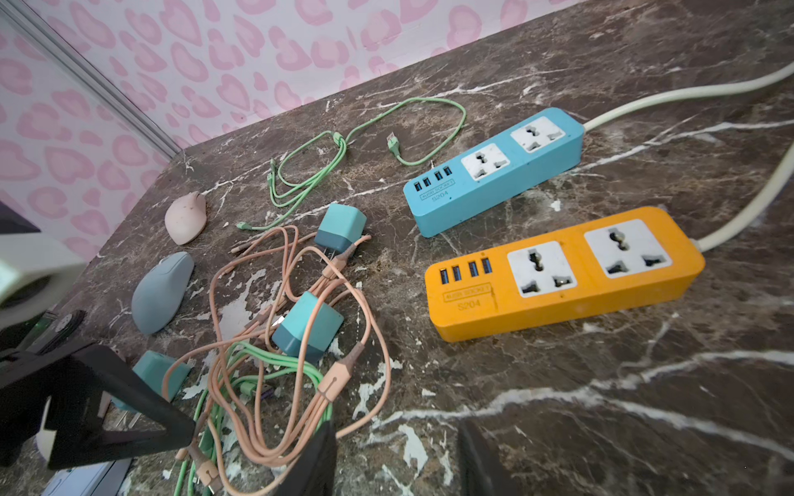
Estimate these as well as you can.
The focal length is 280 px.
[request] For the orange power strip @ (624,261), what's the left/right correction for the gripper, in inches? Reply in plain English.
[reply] With respect to the gripper tips, the lateral displacement of the orange power strip @ (624,261) is 5 in right.
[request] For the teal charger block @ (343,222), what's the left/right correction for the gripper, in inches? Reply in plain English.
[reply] With respect to the gripper tips, the lateral displacement of the teal charger block @ (343,222) is 2 in left.
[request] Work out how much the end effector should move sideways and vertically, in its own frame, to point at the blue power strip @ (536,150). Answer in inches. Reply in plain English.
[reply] The alignment correction needed for the blue power strip @ (536,150) in the end effector's frame is 5 in right and 2 in up.
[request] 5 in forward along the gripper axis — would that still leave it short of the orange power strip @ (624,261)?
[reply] no
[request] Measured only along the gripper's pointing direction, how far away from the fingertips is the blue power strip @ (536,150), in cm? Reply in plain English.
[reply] Depth-wise, along the approach, the blue power strip @ (536,150) lies in front of the fingers by 19 cm.
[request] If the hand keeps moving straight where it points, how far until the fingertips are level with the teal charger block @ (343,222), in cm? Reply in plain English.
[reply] The approach-axis offset between the TCP and the teal charger block @ (343,222) is 20 cm.
